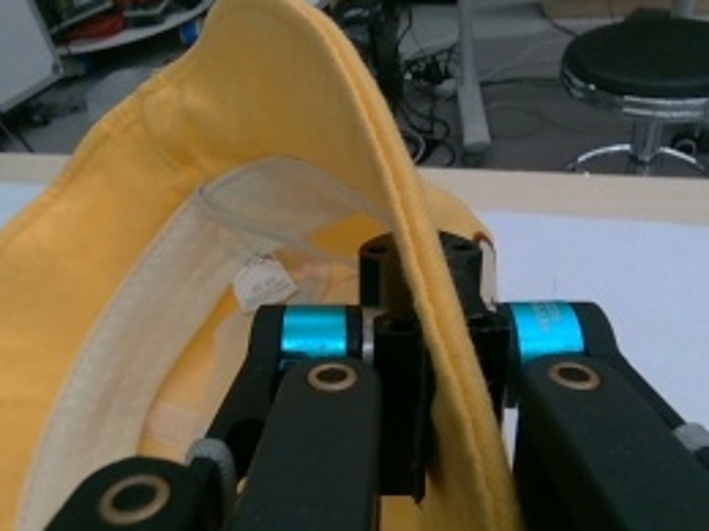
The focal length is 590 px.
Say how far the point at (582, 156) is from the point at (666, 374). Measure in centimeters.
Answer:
136 centimeters
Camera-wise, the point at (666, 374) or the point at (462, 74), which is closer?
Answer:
the point at (666, 374)
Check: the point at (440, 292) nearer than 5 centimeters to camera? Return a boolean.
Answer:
false
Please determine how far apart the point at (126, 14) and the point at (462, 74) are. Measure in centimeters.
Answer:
165 centimeters
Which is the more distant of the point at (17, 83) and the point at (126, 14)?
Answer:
the point at (126, 14)
